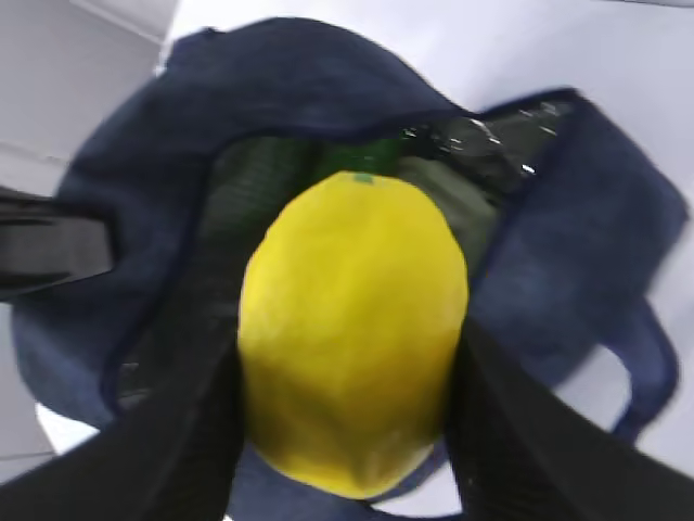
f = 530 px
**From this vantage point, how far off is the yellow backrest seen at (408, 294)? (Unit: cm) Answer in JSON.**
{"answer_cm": null}

